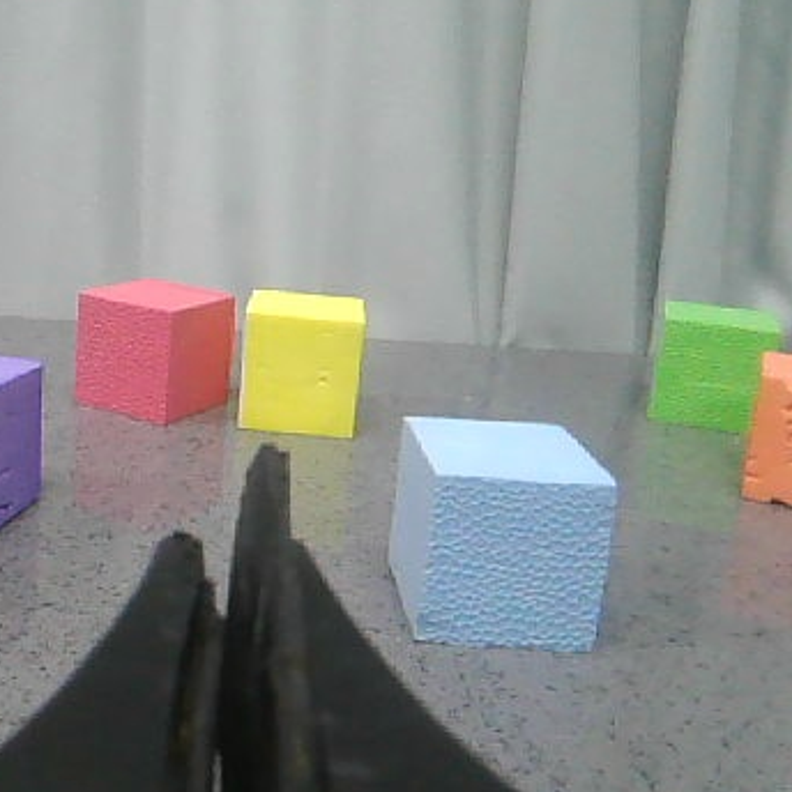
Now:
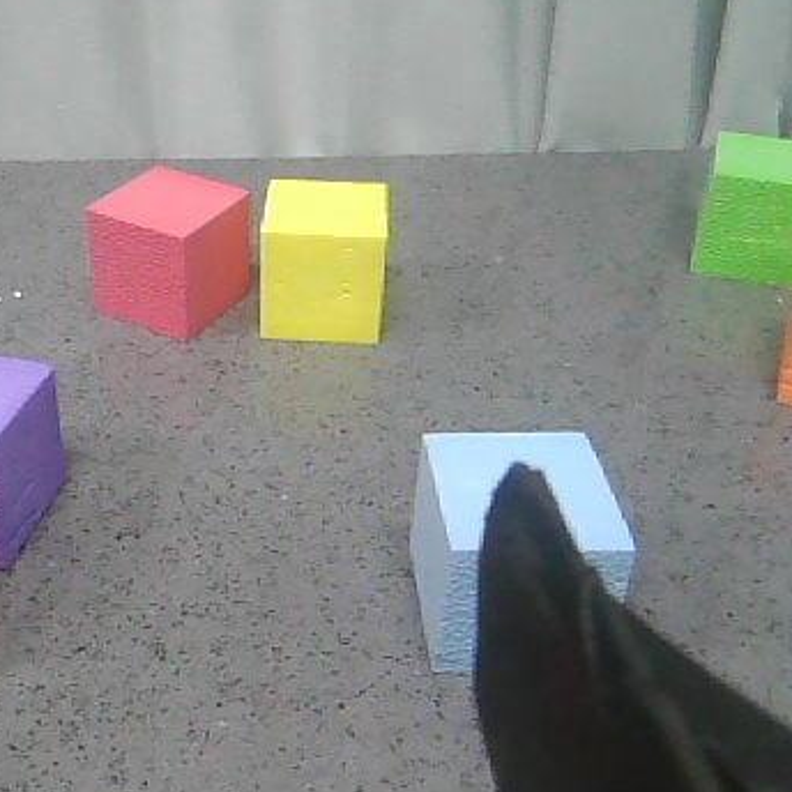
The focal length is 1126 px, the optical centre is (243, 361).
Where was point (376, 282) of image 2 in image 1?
[353, 372]
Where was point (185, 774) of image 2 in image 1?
hidden
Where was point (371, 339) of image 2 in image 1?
[346, 433]
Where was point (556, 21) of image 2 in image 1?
[513, 222]
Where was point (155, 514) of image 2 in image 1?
[129, 524]
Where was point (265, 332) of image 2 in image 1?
[243, 423]
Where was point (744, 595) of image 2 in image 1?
[728, 611]
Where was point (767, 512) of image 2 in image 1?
[744, 561]
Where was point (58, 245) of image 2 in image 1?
[43, 363]
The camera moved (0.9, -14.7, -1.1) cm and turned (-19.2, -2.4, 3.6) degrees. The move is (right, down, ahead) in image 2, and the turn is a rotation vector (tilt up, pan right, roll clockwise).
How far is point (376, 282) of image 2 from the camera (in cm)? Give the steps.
Same point in image 1: (353, 372)
Lens distortion: small
With the camera's turn undone = (353, 372) rotated by (19.2, 2.4, -3.6) degrees = (397, -29)
Disparity in y = -29 - 282 = -311 px
Pixels from centre = -29 - 361 = -390 px
Depth = (focal length * move down - pixels from centre * move ahead) / disparity = (1126 * (-14.7) - (-390) * (-1.1)) / (-311) = (-16552.2 - 429) / (-311) = -16981.2 / (-311) = 54.6 cm
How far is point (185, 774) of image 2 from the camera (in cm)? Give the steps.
Same point in image 1: hidden, so can't triangulate
Depth ≈ 36.0 cm
